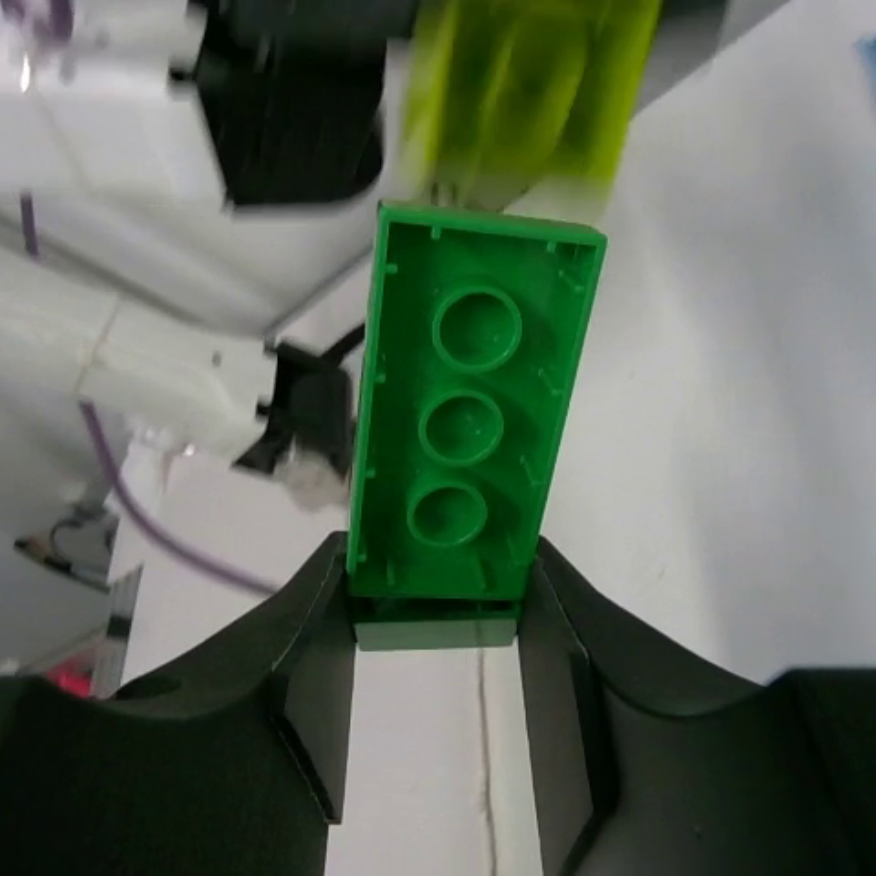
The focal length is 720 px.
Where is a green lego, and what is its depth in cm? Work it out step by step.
Pixel: (480, 302)
Opposite edges: (361, 422), (557, 445)
Size in pixels = √((557 - 361)² + (445 - 422)²) = 197 px
Real size ≈ 3.2 cm
Distance from the camera = focal length · real size / size in pixels = 720 · 3.2 / 197 = 11.7 cm
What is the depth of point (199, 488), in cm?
84.0
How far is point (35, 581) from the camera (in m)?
1.504
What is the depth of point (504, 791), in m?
0.412
